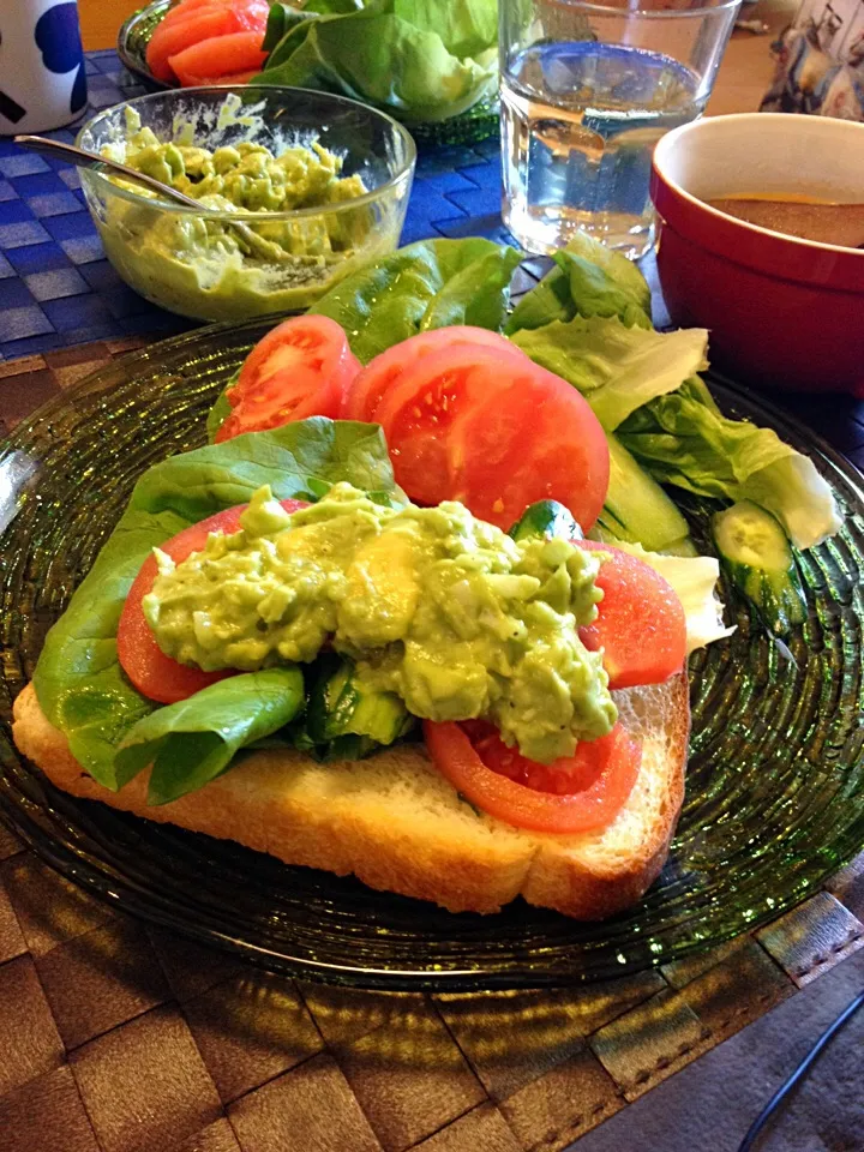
1. What's the length of the vector from the metal spoon at x=143, y=181 to the tomato slice at x=529, y=802? Use a full sentence.
Measured point to point, the metal spoon at x=143, y=181 and the tomato slice at x=529, y=802 are 23.7 centimetres apart.
2. Need the bread crust at x=417, y=817's length. Use a full sentence.
The actual length of the bread crust at x=417, y=817 is close to 13.3 centimetres.
3. What's the depth to the tomato slice at x=529, y=802? Use a full sentence.
The scene depth at the tomato slice at x=529, y=802 is 27.3 centimetres.
4. I want the one farther from the camera, the metal spoon at x=143, y=181 or the bread crust at x=417, y=817. Use a full sentence.
In this photo, of the metal spoon at x=143, y=181 and the bread crust at x=417, y=817, the more distant one is the metal spoon.
